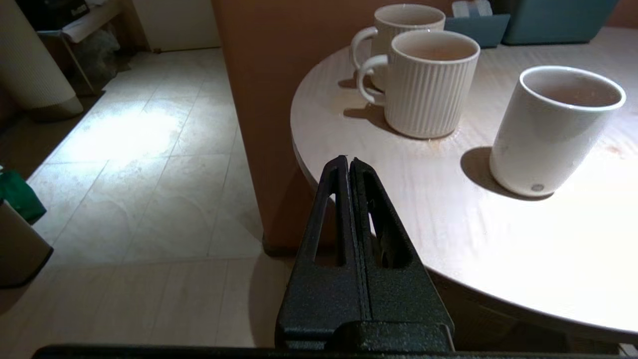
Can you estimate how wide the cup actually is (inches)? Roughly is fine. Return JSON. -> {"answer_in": 3}
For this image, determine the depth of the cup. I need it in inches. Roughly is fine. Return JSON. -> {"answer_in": 10}
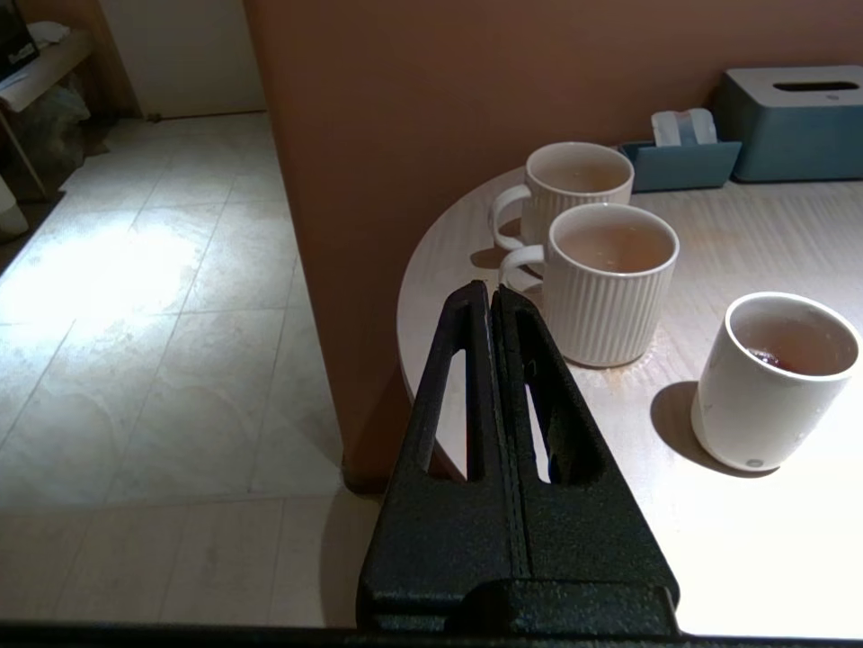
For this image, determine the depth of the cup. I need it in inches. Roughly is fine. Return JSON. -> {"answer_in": 13}
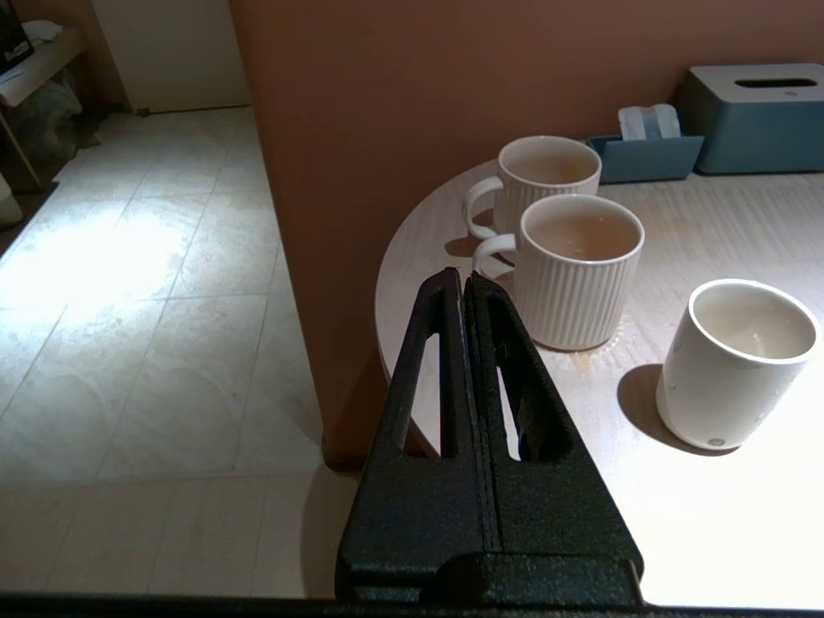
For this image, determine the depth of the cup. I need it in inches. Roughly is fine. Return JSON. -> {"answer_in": 13}
